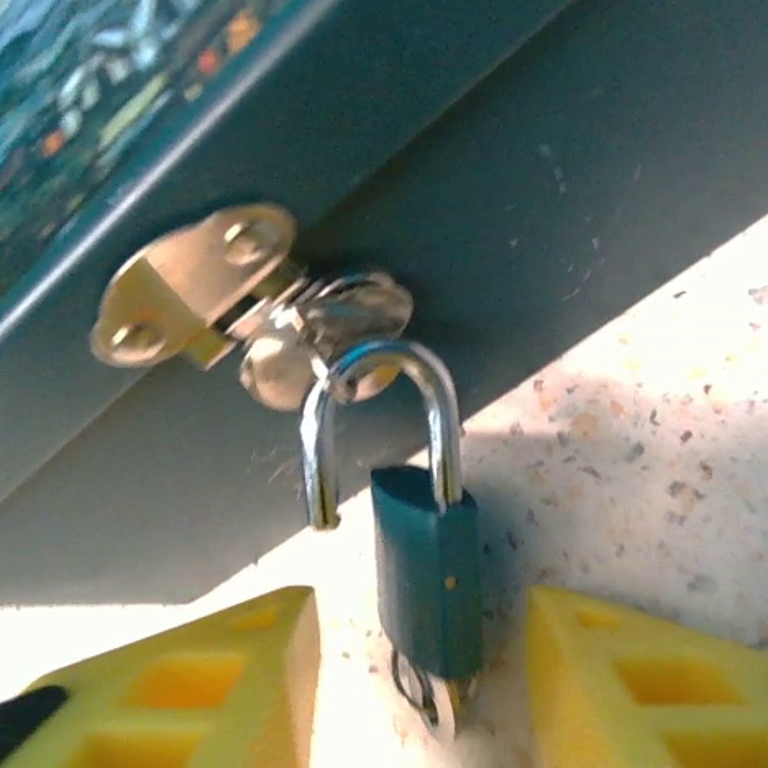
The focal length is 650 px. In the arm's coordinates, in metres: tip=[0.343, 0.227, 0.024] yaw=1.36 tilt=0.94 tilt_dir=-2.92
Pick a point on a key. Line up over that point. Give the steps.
Key: at (435, 699)
Going straight down, the gripper lands at: (422, 619)
Error right in the picture: about 0.000 m
Error up in the picture: about -0.011 m
Picture right, in the arm's axes = (cos(yaw), sin(yaw)) = (cos(1.36), sin(1.36)) = (0.209, 0.978)
Picture up, in the arm's axes = (-sin(yaw), cos(yaw)) = (-0.978, 0.209)
Move = error right * picture right + error up * picture up = 0.000 * (0.209, 0.978) + (-0.011) * (-0.978, 0.209) = (0.011, -0.002) m
New position = tip + move = (0.343, 0.227) + (0.011, -0.002) = (0.354, 0.225) m
Length of the move = sqrt(0.011^2 + (-0.002)^2) = 0.011 m
Lined up to begin with (within 0.02 m)? 0.011 < 0.02, so yes
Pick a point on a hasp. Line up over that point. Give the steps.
Hasp: at (189, 284)
Going straight down, the gripper lands at: (422, 619)
Error right in the picture: about 0.004 m
Error up in the picture: about 0.028 m
Picture right, in the arm's axes = (cos(yaw), sin(yaw)) = (cos(1.36), sin(1.36)) = (0.209, 0.978)
Picture up, in the arm's axes = (-sin(yaw), cos(yaw)) = (-0.978, 0.209)
Move = error right * picture right + error up * picture up = 0.004 * (0.209, 0.978) + 0.028 * (-0.978, 0.209) = (-0.027, 0.010) m
New position = tip + move = (0.343, 0.227) + (-0.027, 0.010) = (0.316, 0.237) m
Length of the move = sqrt((-0.027)^2 + 0.010^2) = 0.029 m
Lined up to begin with (within 0.02 m)? 0.029 >= 0.02, so no
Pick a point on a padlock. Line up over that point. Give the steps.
Padlock: at (427, 553)
Going straight down, the gripper lands at: (422, 619)
Error right in the picture: about 0.008 m
Error up in the picture: about 0.008 m
Picture right, in the arm's axes = (cos(yaw), sin(yaw)) = (cos(1.36), sin(1.36)) = (0.209, 0.978)
Picture up, in the arm's axes = (-sin(yaw), cos(yaw)) = (-0.978, 0.209)
Move = error right * picture right + error up * picture up = 0.008 * (0.209, 0.978) + 0.008 * (-0.978, 0.209) = (-0.006, 0.009) m
New position = tip + move = (0.343, 0.227) + (-0.006, 0.009) = (0.337, 0.236) m
Length of the move = sqrt((-0.006)^2 + 0.009^2) = 0.011 m
Lined up to begin with (within 0.02 m)? 0.011 < 0.02, so yes
